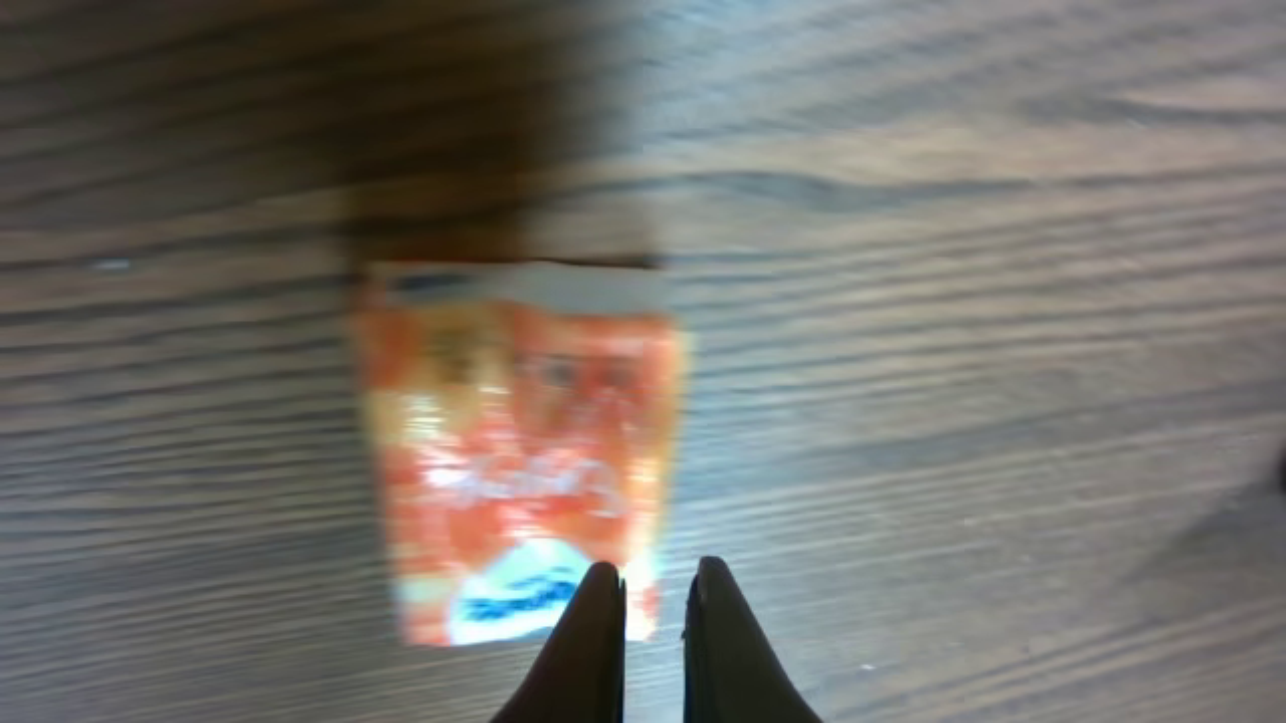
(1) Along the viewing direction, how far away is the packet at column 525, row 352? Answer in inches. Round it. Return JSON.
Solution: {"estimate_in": 5}
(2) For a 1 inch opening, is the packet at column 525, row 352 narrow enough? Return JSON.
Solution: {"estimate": false}
